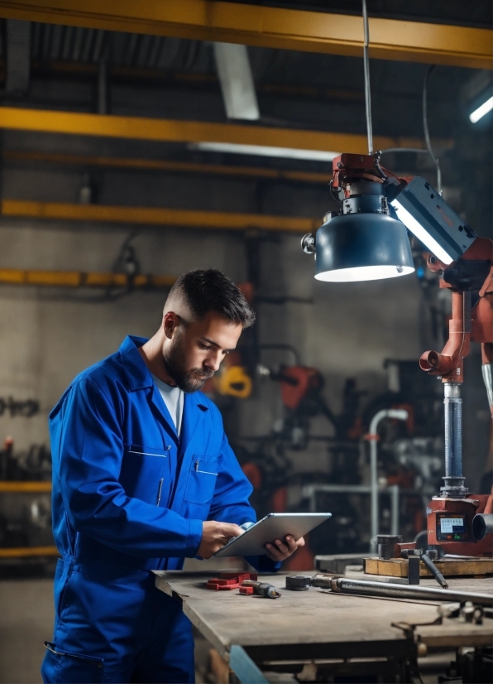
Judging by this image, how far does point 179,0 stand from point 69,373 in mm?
2470

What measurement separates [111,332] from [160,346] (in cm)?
250

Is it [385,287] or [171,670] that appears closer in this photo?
[171,670]

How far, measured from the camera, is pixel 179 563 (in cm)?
204

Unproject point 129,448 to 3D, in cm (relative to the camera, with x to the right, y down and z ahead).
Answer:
(-30, 27, 186)

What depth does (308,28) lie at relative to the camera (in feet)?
8.44

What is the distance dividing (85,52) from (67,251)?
1.15 m

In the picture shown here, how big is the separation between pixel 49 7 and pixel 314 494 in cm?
313

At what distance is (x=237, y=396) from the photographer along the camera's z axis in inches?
176

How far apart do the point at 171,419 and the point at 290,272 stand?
2.87 metres

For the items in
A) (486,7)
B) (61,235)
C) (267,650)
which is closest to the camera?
(267,650)

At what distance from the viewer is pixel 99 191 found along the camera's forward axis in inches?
177

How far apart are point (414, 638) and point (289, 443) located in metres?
3.42

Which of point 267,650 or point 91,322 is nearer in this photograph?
point 267,650

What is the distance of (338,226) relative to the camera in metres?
1.77

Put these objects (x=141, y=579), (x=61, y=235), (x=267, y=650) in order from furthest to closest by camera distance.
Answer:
(x=61, y=235)
(x=141, y=579)
(x=267, y=650)

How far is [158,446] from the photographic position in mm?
1896

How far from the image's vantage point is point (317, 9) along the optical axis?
2.96m

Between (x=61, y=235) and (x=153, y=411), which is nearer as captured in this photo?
(x=153, y=411)

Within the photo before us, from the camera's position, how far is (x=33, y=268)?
438cm

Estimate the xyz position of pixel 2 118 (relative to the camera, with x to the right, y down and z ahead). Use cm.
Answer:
(-119, -109, 358)

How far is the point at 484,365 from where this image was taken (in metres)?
2.10

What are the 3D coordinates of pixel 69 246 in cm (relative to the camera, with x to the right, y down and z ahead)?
(-107, -58, 443)
